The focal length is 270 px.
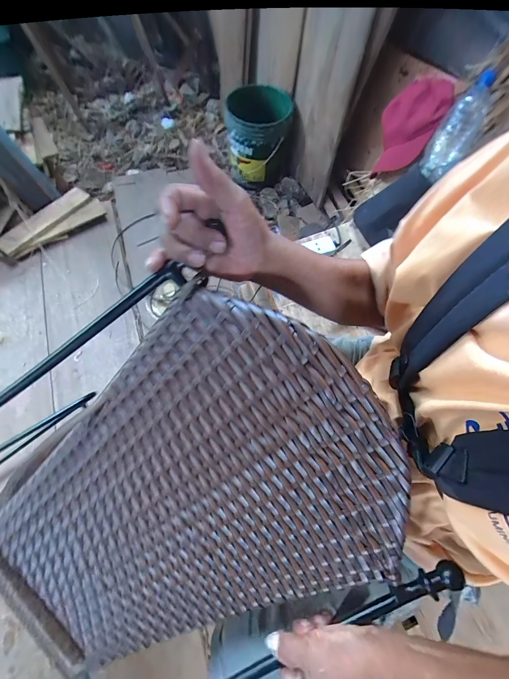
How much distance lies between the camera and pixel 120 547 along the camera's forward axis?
29.5 centimetres

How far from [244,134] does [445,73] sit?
2.389ft

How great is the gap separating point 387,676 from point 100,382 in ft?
3.322

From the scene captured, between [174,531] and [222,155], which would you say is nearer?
[174,531]

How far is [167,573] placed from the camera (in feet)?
0.964

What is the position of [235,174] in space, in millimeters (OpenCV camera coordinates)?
(-97, -863, 1428)

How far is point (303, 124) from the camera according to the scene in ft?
4.140

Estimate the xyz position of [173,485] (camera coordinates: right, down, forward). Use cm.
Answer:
(-8.3, 15.1, 28.2)

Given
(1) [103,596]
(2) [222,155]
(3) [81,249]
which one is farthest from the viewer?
(2) [222,155]

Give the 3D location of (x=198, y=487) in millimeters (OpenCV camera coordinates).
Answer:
(-57, 151, 279)

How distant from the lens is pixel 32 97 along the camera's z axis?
1.726 metres

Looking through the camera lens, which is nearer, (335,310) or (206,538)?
(206,538)

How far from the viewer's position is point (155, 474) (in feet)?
0.925

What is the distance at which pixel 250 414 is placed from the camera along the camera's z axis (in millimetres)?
261

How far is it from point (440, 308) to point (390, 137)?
2.252 feet

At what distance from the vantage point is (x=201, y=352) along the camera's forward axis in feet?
0.861

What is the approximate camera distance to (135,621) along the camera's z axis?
0.301 meters

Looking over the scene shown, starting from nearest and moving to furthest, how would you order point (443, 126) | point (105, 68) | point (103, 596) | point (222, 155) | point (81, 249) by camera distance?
point (103, 596) → point (443, 126) → point (81, 249) → point (222, 155) → point (105, 68)

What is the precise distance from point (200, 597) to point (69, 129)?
2.424m

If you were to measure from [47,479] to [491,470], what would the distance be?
16.09 inches

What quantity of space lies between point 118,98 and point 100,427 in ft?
6.876

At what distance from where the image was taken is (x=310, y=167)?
1.287 metres

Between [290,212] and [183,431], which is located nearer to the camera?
[183,431]
